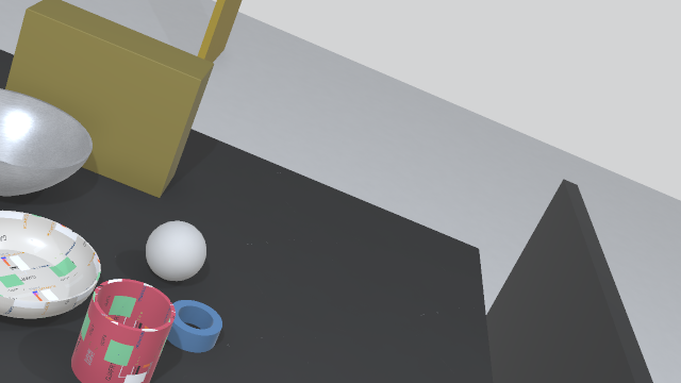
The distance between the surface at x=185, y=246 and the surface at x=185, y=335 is 3.7 inches.
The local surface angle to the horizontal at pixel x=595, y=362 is 90 deg.
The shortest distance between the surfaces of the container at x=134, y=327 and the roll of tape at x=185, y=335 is 1.4 inches.
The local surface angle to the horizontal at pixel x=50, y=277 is 0 deg.
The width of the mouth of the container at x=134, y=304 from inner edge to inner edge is 2.3 inches.
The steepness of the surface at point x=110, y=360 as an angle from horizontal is 90 deg.
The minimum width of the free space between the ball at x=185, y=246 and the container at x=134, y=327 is 3.8 inches.
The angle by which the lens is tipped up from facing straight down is 67 deg.
